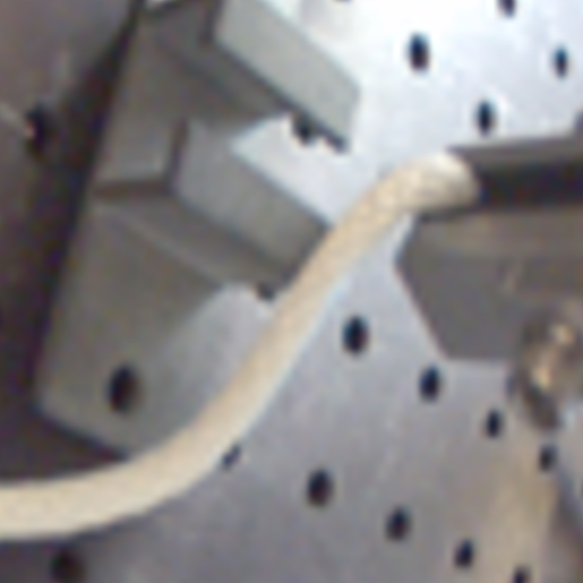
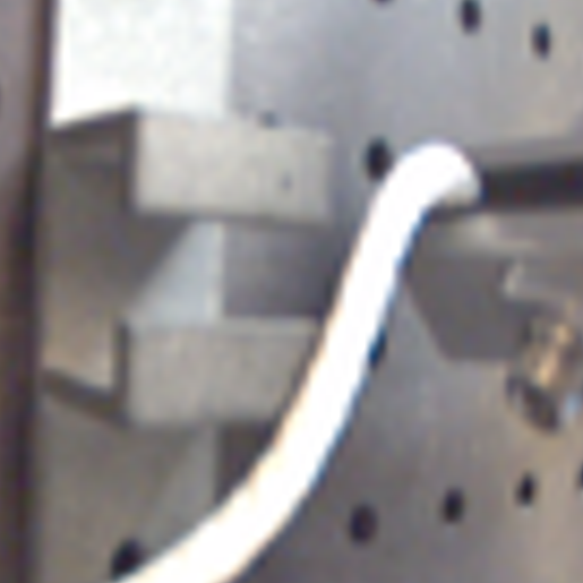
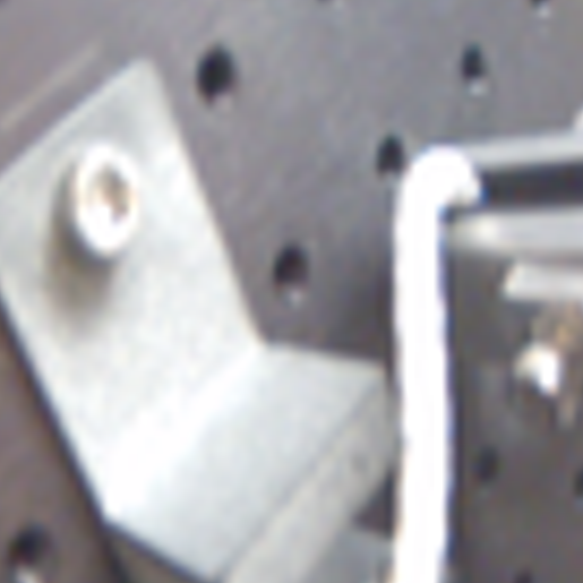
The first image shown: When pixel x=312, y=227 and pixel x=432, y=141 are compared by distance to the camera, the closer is pixel x=312, y=227.
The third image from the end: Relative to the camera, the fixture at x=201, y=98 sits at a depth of 151 mm.
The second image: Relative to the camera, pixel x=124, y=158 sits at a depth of 98 mm.
